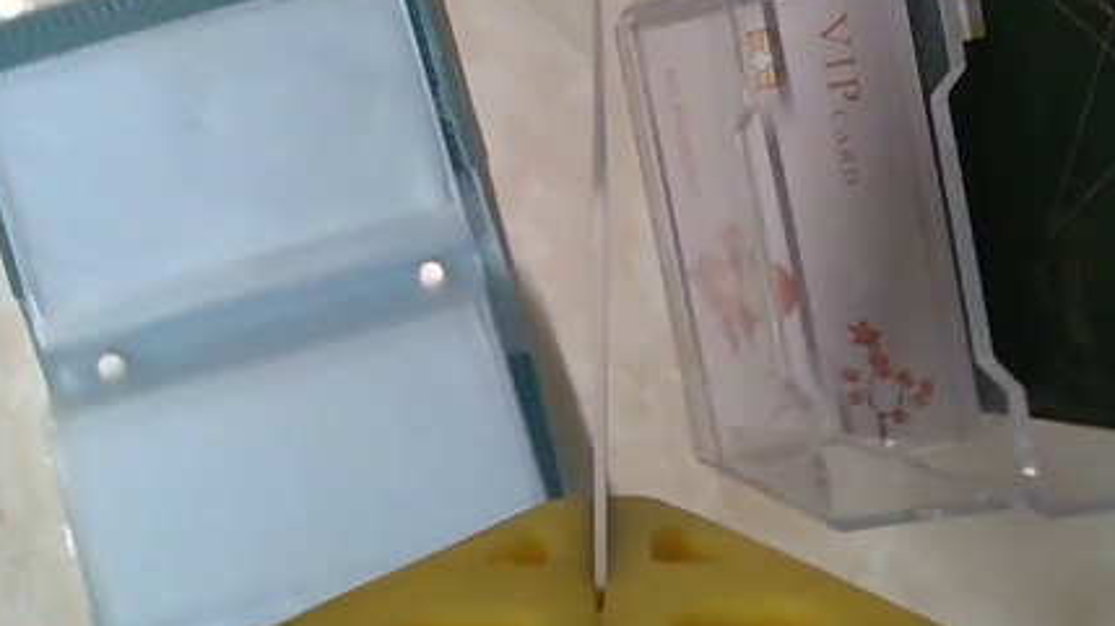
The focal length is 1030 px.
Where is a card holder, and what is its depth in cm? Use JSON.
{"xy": [224, 154], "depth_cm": 21.4}
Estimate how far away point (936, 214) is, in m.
0.180
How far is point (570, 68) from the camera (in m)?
0.225
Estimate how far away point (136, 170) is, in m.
0.214
